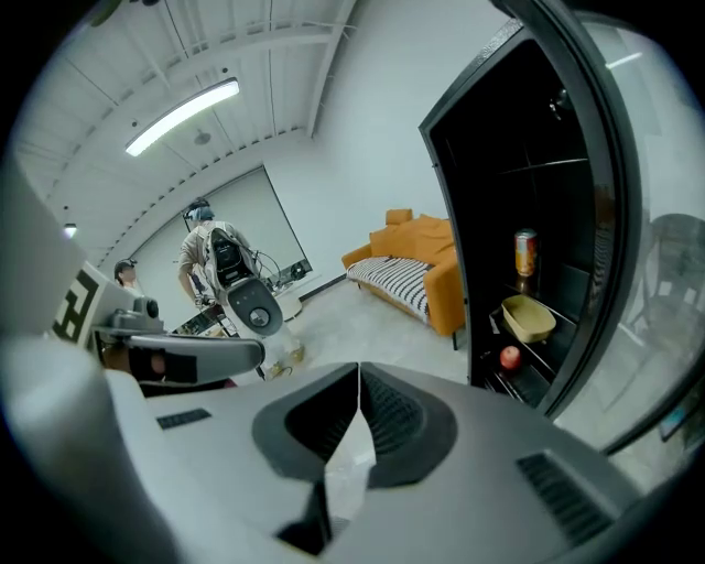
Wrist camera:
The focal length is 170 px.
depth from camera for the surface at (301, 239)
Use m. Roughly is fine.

2.82 m

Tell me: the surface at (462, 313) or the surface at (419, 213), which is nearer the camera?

the surface at (462, 313)

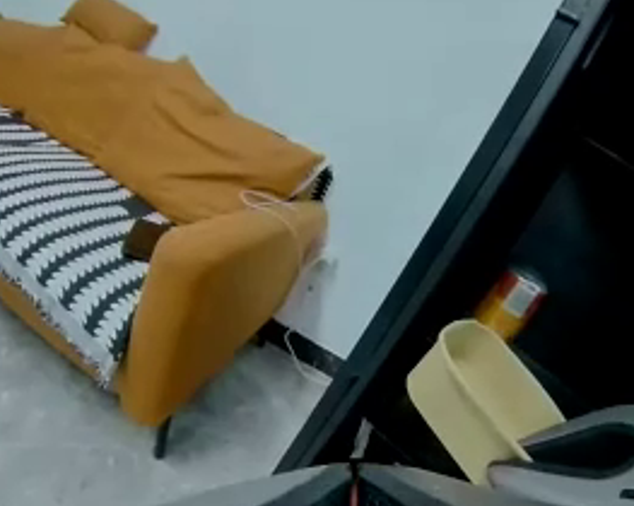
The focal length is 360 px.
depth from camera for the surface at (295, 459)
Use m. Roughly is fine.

0.41 m

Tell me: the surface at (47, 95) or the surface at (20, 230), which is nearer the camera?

the surface at (20, 230)

